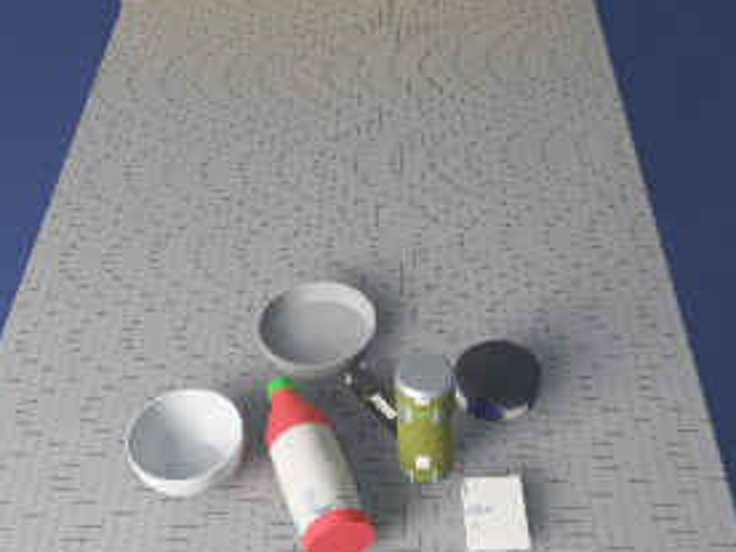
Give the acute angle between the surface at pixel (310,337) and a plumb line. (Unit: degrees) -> ~90°.
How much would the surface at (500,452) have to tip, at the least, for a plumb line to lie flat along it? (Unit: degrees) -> ~90°.
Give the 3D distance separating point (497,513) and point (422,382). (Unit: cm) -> ~14.5 centimeters.
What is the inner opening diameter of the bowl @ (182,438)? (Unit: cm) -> ~10.6 centimeters.
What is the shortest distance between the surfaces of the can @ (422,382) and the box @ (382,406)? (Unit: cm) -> ~1.4 centimeters.
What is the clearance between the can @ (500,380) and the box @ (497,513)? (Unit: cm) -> ~7.4 centimeters.
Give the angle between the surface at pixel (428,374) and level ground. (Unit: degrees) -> ~0°.
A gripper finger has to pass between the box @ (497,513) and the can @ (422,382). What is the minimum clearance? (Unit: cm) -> ~1.7 centimeters.
